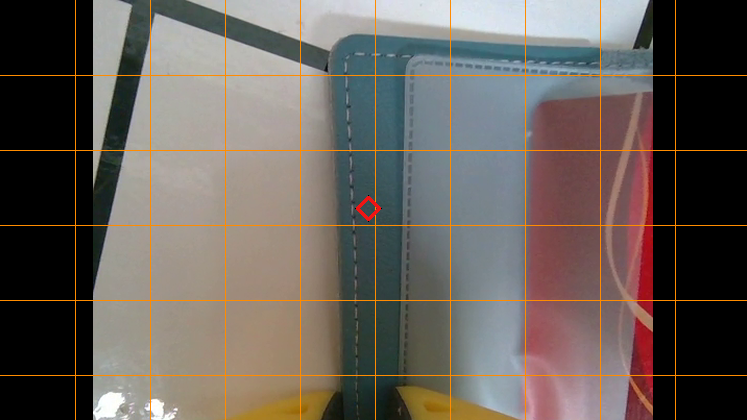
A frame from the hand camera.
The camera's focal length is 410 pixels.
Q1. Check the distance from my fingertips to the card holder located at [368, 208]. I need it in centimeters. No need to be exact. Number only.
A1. 4

